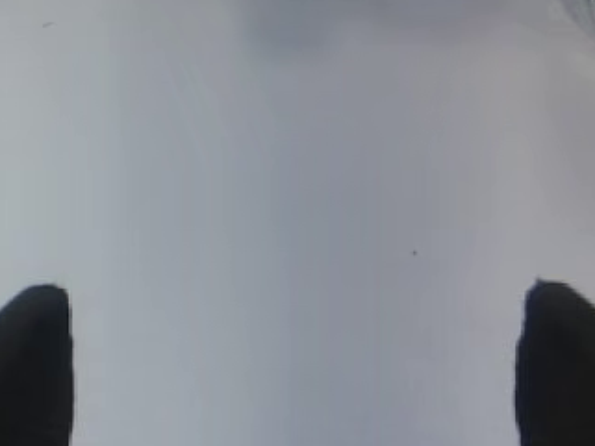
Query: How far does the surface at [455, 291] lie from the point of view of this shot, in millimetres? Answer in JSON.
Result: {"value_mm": 297}
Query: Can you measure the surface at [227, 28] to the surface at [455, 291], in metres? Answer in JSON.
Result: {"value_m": 0.111}
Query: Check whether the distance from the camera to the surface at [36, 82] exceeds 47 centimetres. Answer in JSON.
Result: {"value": false}
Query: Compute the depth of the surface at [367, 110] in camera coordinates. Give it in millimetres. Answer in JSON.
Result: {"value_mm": 282}
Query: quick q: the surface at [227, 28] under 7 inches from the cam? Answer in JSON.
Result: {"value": false}
